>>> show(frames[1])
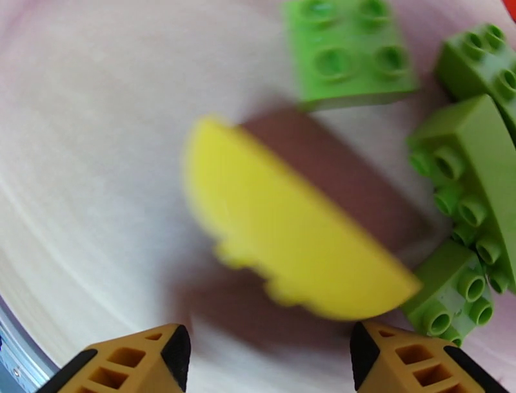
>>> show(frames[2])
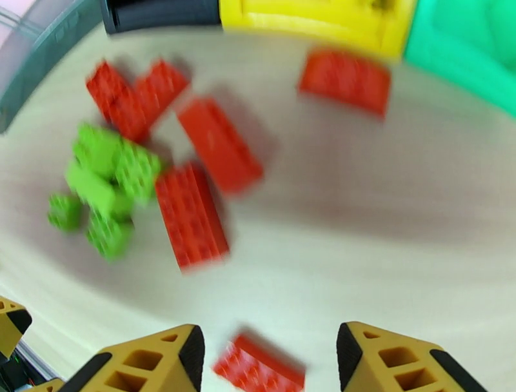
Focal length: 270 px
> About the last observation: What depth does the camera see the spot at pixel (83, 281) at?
0.209 m
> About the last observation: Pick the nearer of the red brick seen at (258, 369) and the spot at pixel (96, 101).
the red brick seen at (258, 369)
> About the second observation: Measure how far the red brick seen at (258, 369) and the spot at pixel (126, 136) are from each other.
0.191 m
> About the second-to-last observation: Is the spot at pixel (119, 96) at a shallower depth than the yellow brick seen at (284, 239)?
no
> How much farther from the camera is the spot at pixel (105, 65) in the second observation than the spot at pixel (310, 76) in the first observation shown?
0.124 m
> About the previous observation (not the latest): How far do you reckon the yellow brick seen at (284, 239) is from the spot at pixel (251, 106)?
0.048 m
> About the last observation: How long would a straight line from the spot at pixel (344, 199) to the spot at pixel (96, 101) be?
0.213 m
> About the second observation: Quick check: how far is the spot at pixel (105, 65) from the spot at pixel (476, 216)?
0.330 m
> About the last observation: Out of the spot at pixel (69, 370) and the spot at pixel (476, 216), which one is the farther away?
the spot at pixel (69, 370)
